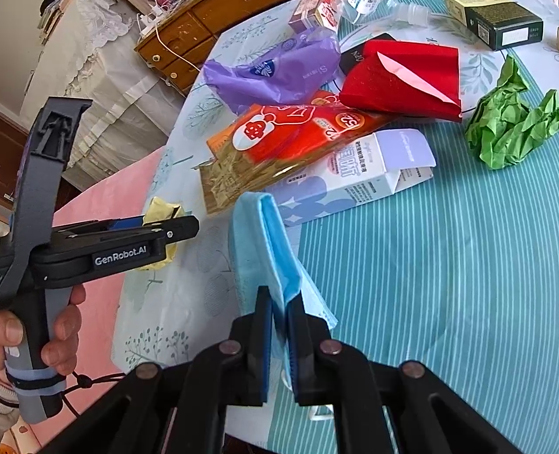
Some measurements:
Q1. Can you tell how far the point at (297,380) is from the camera (mm)?
A1. 68

Q2. Where along the depth axis is the point at (152,338), counting from the camera (mm)?
A2. 240

Q3. What's the camera's distance to the point at (51,278) (mm)?
A3. 97

Q4. quick q: the point at (279,32) under 220 mm from the cam? True or false?
A4. False.

Q5. how far between the point at (354,330) and the point at (435,122)
Give it in mm.
A5. 165

Q6. Depth estimate for the point at (354,330), please. Give it in mm.
A6. 155

Q7. Give me the depth of the point at (435,122). Give it in mm.
A7. 174

Q8. Depth of the point at (348,143) from the viewer (mm)?
A8. 165

